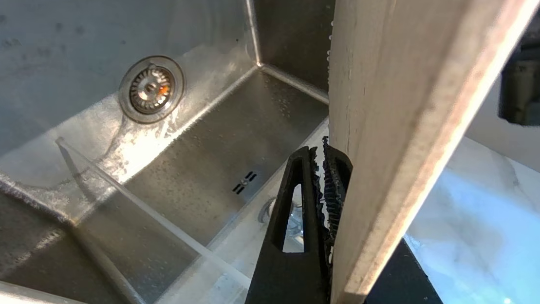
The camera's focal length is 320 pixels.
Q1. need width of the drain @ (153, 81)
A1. That'd be about 11.6 centimetres.

